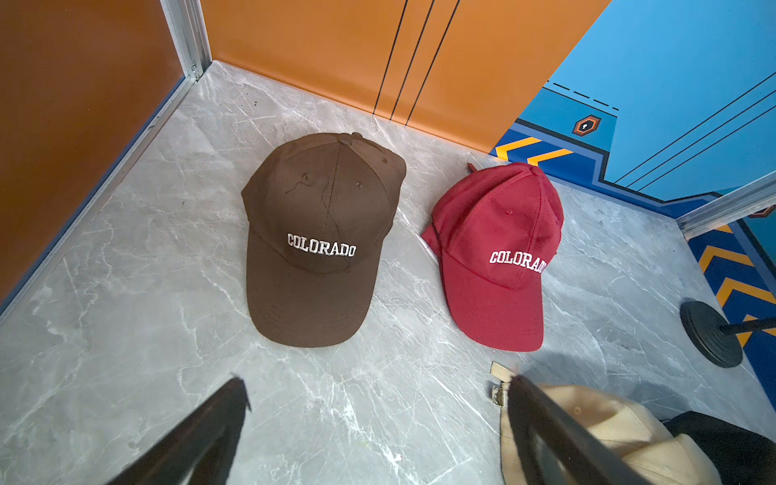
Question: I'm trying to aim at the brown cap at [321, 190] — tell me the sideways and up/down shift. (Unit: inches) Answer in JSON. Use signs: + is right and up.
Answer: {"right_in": -2.3, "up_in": 0.2}

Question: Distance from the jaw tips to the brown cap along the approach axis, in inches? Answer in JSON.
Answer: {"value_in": 8.0}

